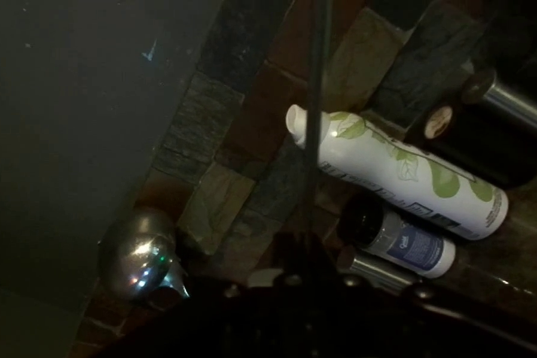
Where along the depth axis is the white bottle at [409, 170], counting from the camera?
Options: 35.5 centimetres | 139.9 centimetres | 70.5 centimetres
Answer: 35.5 centimetres
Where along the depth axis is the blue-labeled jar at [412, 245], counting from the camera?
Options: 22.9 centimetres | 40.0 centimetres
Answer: 40.0 centimetres
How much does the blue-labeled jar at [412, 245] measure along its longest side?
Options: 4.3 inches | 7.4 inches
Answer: 4.3 inches
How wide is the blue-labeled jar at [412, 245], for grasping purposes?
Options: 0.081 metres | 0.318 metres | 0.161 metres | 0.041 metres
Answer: 0.041 metres
